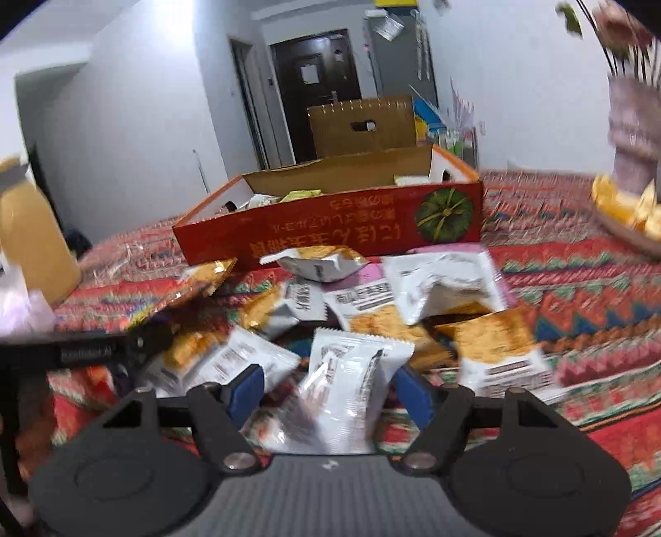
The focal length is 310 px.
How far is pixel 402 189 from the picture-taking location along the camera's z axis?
259 mm

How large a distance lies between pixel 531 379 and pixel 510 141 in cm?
145.3

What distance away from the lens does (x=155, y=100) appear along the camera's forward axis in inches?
81.90

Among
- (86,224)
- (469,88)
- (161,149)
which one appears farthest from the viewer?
(86,224)

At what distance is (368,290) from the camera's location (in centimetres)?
21.6

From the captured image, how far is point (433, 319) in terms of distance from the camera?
0.190 meters

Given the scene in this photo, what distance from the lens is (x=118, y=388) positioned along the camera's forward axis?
173 millimetres

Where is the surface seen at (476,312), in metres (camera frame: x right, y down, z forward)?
(0.096, 0.009, 0.189)

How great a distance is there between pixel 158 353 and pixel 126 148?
3332 mm

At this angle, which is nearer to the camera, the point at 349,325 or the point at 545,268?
the point at 349,325

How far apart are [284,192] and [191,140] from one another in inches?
100.07

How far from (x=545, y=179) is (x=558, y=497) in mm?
591

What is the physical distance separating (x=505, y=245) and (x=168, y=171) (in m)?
3.092

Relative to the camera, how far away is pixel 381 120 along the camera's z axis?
0.986 metres

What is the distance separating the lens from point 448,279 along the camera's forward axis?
19.2cm

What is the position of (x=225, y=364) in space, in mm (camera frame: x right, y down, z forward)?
(-71, 44, 195)

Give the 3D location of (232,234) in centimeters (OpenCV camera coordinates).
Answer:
(-10.3, -6.6, 30.2)

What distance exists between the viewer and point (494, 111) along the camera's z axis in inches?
47.22

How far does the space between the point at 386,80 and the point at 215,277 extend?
287.5 cm

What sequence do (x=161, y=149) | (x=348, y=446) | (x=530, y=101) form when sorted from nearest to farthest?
1. (x=348, y=446)
2. (x=530, y=101)
3. (x=161, y=149)

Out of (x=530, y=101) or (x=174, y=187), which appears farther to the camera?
(x=174, y=187)

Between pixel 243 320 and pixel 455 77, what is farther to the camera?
pixel 455 77

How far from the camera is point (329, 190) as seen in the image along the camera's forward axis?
481 millimetres
